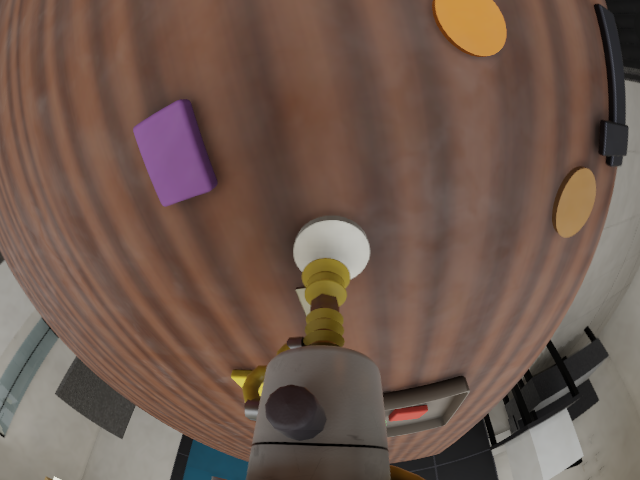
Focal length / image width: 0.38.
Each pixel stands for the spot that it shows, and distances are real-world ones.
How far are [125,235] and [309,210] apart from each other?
14.5cm

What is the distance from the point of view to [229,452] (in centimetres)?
72.2

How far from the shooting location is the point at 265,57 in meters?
0.090

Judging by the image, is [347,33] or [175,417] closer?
[347,33]

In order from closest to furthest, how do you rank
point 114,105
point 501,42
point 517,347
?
point 501,42 → point 114,105 → point 517,347

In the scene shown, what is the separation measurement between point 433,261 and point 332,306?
85 mm

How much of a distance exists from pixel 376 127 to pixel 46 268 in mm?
430

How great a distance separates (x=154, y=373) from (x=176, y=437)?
407.4 cm

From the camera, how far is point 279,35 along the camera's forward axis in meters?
0.084

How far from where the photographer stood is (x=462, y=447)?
1711mm

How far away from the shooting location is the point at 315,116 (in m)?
0.105

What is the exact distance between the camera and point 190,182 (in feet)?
0.366

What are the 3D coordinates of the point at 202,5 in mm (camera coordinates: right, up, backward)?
(-60, 120, -71)

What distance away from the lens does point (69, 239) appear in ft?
0.495

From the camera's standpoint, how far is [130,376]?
317 mm

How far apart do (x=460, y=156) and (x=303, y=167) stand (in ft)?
0.279

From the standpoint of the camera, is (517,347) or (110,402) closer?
(517,347)

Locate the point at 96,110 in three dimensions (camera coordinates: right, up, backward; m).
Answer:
(-0.149, 0.086, -0.095)

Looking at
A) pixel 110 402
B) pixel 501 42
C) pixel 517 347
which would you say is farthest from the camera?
pixel 110 402

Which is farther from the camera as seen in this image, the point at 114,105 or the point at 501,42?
the point at 114,105

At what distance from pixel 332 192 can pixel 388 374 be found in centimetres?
20.7

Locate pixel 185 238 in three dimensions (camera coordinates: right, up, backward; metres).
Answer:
(-0.089, 0.001, -0.144)

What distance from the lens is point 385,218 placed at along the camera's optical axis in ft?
0.434
